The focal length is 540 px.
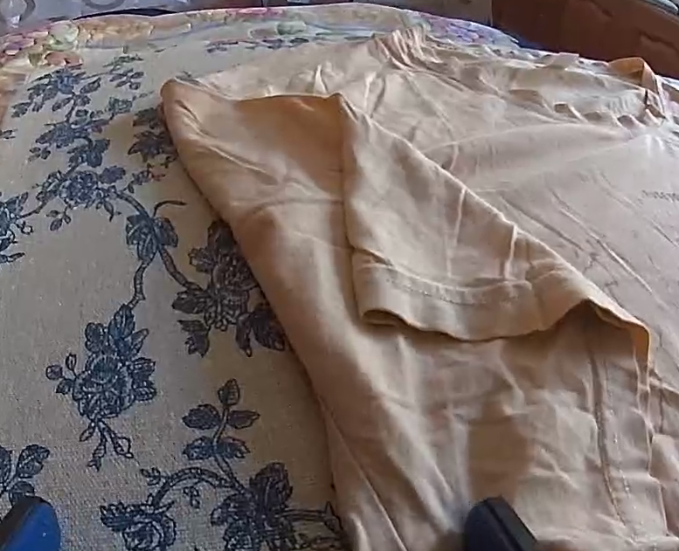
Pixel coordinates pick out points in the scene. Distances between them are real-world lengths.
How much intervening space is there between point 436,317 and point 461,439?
0.128 ft

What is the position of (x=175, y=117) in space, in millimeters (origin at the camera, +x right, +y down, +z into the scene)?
(-67, -69, 215)

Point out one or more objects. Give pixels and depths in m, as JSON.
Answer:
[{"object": "floral bedspread", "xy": [135, 338], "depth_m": 0.139}, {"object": "peach T-shirt", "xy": [581, 198], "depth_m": 0.220}]

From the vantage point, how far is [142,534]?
0.328 feet

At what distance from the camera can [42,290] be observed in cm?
14.7

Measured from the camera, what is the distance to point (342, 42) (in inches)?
12.26

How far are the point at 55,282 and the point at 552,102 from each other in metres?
0.284

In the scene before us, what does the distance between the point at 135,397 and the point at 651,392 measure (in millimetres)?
151

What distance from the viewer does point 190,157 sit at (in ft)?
0.649

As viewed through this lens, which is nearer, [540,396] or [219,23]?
[540,396]

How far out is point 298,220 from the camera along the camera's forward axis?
0.578 feet

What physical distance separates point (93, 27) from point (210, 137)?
1.094 meters

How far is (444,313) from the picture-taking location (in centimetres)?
15.5

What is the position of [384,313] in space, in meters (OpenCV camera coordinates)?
(0.013, 0.010, 0.151)

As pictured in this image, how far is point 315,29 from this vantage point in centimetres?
113.8

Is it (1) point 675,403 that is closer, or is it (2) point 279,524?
(2) point 279,524

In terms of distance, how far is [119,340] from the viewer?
137 millimetres

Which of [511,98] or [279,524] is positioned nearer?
[279,524]
